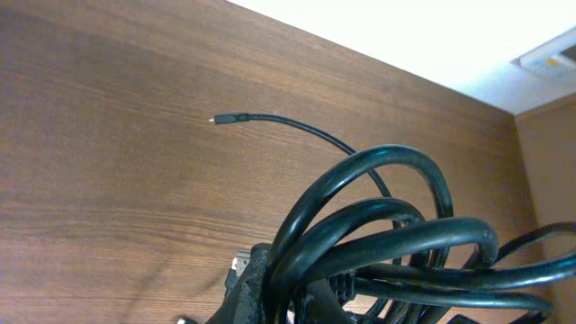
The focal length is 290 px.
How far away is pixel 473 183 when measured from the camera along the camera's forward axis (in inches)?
26.04

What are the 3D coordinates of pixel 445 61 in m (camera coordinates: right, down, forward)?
(0.346, -0.222, 0.637)

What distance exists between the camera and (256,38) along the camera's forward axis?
0.521 m

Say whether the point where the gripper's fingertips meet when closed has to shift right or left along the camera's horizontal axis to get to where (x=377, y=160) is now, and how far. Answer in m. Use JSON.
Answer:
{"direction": "right", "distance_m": 0.029}

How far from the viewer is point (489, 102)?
77.1 cm

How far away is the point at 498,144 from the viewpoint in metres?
0.744

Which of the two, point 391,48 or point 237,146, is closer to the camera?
point 237,146

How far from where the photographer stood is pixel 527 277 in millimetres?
96

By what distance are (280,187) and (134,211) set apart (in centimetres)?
20.5

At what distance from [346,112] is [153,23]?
14.08 inches

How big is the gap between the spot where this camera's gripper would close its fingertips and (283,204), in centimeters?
36.0

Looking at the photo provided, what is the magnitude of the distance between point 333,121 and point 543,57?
17.99 inches

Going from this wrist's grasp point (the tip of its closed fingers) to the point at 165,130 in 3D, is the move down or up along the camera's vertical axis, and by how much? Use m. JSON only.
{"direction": "up", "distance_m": 0.078}

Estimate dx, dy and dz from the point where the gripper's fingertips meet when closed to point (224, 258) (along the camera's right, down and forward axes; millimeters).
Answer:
(-86, 97, 301)

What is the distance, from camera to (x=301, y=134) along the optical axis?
50.2 centimetres

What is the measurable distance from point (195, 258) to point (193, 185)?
0.319 feet

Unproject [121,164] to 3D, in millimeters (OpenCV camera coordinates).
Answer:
(-217, 2, 376)

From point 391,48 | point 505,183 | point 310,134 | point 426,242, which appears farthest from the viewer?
point 505,183

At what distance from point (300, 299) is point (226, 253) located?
1.148ft

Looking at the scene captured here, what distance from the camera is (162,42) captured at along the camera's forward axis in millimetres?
445

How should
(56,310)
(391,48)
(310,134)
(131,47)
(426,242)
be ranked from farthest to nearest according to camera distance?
(391,48) → (310,134) → (131,47) → (56,310) → (426,242)

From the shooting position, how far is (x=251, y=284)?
69mm

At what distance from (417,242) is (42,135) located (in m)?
0.432

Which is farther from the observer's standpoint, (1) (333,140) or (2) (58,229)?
(1) (333,140)

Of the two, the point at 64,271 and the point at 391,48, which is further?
the point at 391,48

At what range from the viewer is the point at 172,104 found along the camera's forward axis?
16.74 inches

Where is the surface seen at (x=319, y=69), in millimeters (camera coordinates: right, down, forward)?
(60, -178, 562)
